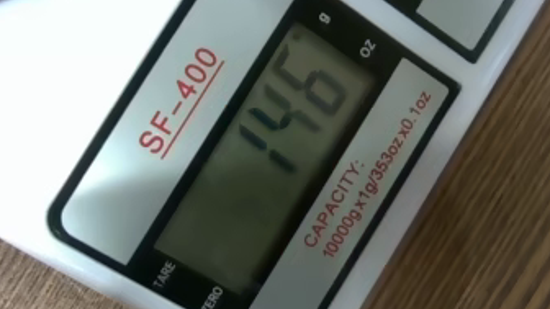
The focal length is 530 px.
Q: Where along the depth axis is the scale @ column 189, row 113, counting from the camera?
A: 10.1 cm
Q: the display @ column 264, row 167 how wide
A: 2.0 cm
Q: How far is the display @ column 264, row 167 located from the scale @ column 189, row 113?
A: 1.7 cm
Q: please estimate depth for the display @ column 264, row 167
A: 10.4 cm
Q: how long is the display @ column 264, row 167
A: 5.1 cm
